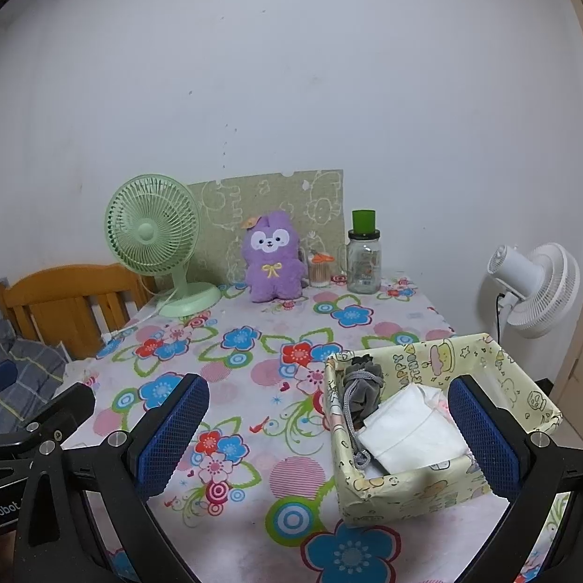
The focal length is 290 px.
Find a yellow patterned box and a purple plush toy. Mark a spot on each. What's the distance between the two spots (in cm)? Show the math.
Yellow patterned box: at (406, 494), depth ≈ 15.5 cm
Purple plush toy: at (276, 272), depth ≈ 63.6 cm
Difference across the image ≈ 24.7 cm
Depth difference = 63.6 − 15.5 = 48.1 cm
Total distance = √(difference across the image² + depth difference²) = √(24.7² + 48.1²) = 54.1 cm
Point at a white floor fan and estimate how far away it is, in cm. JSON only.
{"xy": [540, 280], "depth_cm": 63.6}
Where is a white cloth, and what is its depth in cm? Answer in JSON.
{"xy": [409, 435], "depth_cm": 21.4}
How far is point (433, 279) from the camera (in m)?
0.83
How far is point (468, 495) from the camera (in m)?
0.19
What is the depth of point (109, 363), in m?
0.43
